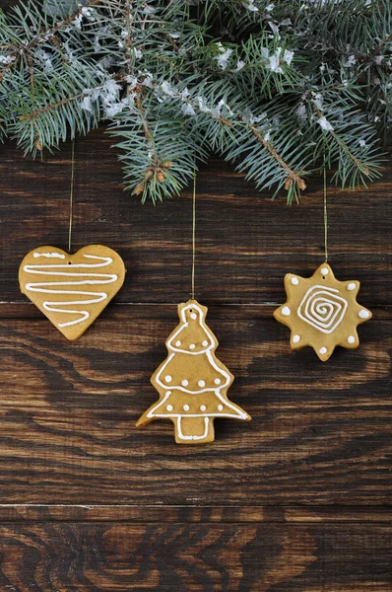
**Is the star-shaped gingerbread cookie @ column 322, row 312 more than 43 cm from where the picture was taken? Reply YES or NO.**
YES

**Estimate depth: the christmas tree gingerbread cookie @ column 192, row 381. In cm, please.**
76.8 cm

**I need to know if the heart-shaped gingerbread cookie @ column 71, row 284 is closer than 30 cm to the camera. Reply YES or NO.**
NO

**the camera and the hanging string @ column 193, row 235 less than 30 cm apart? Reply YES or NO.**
NO

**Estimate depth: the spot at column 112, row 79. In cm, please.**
74.8 cm

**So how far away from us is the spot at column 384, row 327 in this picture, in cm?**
79.4 cm

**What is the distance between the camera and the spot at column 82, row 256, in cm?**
78.7 cm

